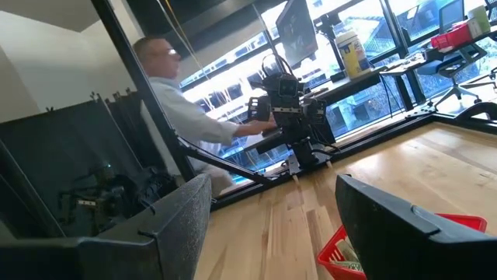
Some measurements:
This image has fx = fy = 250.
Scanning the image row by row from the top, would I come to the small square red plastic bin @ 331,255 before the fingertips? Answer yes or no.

No.

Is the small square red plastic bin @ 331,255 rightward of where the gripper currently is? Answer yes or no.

Yes.

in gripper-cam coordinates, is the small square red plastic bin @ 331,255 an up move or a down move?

Down.

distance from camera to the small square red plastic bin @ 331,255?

About 32.7 centimeters.

